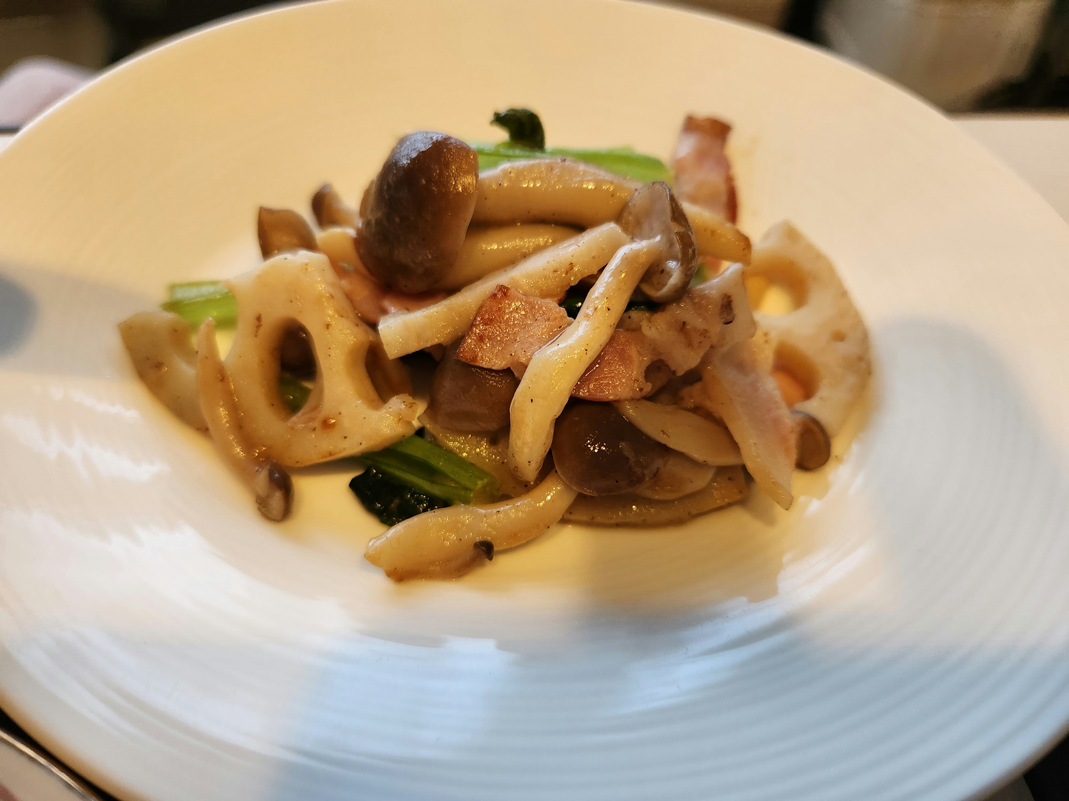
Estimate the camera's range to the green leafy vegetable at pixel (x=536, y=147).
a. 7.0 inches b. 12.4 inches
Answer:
a
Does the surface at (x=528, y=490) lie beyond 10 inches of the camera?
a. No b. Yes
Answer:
a
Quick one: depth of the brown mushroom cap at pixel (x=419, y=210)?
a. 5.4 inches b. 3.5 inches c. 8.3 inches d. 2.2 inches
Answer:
a
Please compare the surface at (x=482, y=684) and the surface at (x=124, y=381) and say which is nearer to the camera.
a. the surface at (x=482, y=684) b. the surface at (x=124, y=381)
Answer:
a
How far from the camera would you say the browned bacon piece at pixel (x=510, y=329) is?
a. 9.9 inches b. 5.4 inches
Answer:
b
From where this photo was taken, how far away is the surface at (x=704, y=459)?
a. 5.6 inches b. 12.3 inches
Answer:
a
